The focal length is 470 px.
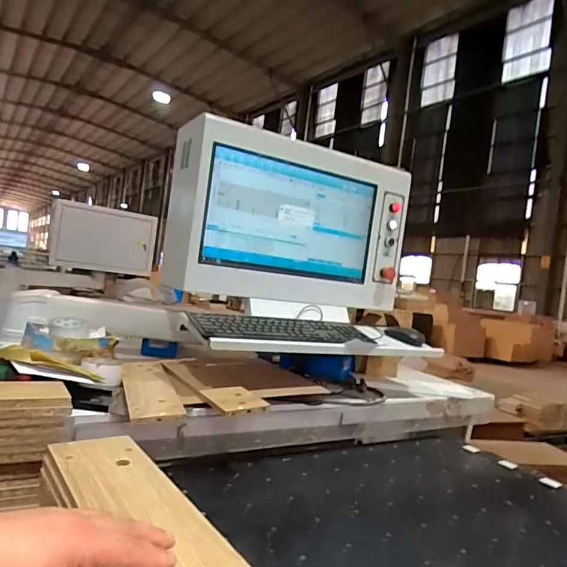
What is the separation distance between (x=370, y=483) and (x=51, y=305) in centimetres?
86.5

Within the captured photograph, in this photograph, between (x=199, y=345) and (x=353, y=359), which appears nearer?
(x=199, y=345)

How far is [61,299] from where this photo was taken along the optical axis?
1.20 metres

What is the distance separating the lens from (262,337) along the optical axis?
3.085 ft

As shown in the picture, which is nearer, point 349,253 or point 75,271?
point 349,253

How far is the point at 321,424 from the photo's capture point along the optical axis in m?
1.04

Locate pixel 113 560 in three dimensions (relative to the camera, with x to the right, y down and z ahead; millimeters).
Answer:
(-109, 178, 304)

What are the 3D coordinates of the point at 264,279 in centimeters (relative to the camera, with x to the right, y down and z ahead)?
(-4.7, -0.9, 114.9)

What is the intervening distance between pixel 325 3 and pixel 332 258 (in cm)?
90.3

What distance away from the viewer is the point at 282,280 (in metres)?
1.17

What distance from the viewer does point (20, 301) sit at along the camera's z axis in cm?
118.1

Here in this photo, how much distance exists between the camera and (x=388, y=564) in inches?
25.91

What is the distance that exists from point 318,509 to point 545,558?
0.35 metres

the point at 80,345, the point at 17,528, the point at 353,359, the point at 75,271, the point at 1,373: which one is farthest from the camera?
the point at 75,271

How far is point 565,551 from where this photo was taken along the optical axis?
74.9cm

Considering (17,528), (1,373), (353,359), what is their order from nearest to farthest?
1. (17,528)
2. (1,373)
3. (353,359)

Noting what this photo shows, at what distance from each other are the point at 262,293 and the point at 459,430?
677mm

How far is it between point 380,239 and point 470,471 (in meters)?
0.59

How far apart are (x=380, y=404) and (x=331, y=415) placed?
142 millimetres

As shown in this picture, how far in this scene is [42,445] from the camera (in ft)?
2.05

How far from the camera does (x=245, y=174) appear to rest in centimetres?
104.8

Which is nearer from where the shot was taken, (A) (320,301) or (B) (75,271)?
(A) (320,301)

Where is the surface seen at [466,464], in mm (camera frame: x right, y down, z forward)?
(417, 413, 1075)
